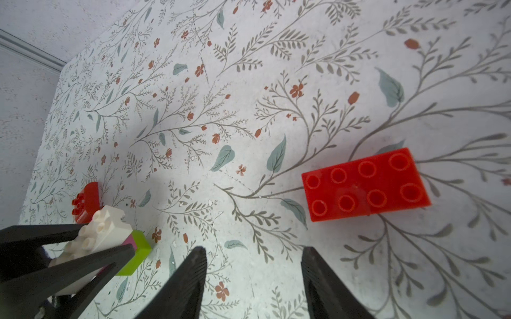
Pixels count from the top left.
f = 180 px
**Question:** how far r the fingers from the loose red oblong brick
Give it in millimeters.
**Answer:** Distance from the claw tips to the loose red oblong brick is estimated at 76 millimeters.

